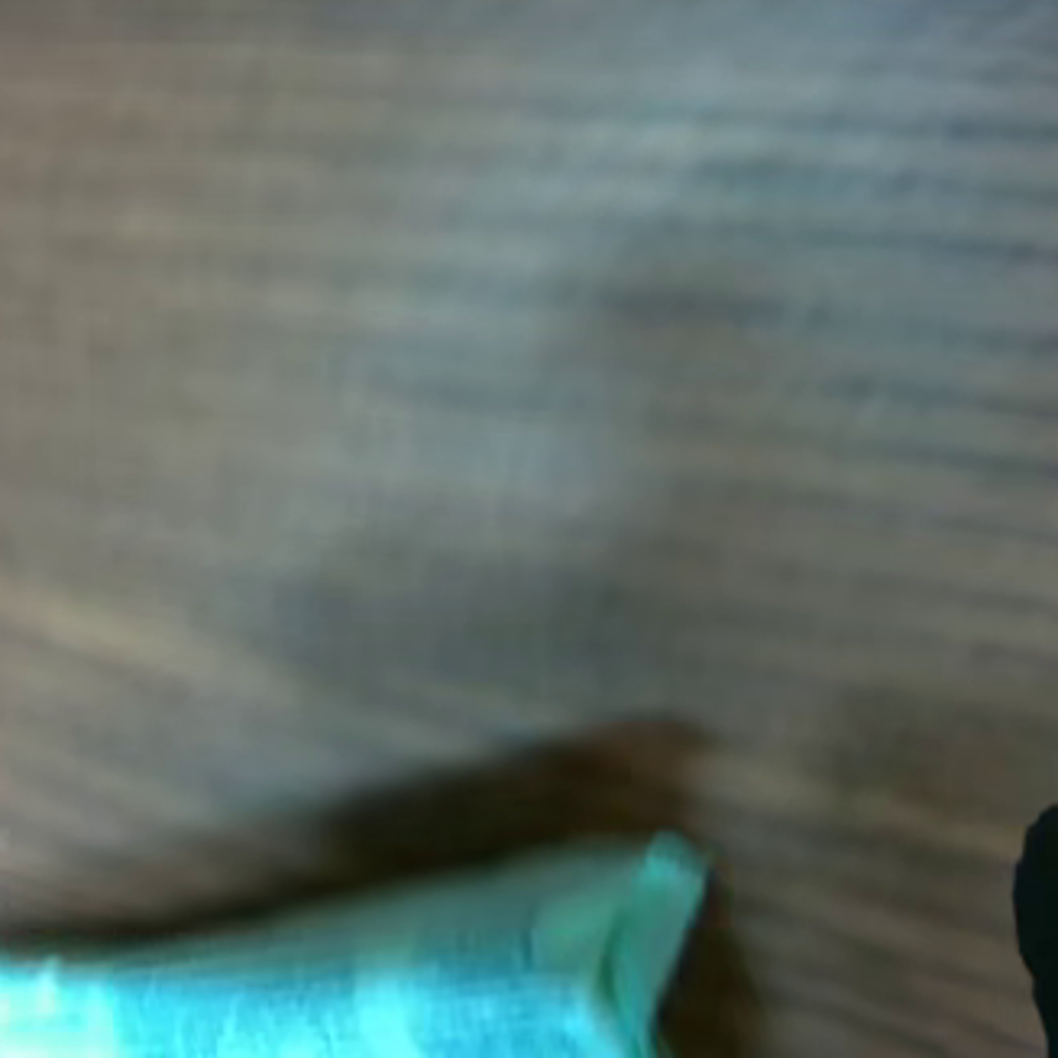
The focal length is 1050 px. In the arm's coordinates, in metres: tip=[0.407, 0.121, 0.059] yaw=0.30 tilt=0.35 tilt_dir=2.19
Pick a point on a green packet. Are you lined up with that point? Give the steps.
Green packet: pixel (503, 962)
Going straight down, the gripper lands at: (567, 658)
Offset right in the picture ~ -0.009 m
Offset up in the picture ~ -0.044 m
Picture right, in the arm's axes = (cos(yaw), sin(yaw)) = (cos(0.30), sin(0.30)) = (0.955, 0.296)
Picture up, in the arm's axes = (-sin(yaw), cos(yaw)) = (-0.296, 0.955)
Move = offset right * picture right + offset up * picture up = -0.009 * (0.955, 0.296) + (-0.044) * (-0.296, 0.955) = (0.004, -0.045) m
Goal = tip + move = (0.407, 0.121) + (0.004, -0.045) = (0.411, 0.076) m
Length of the move = sqrt(0.004**2 + (-0.045)**2) = 0.045 m
Lined up (within 0.02 m)? 0.045 >= 0.02, so no
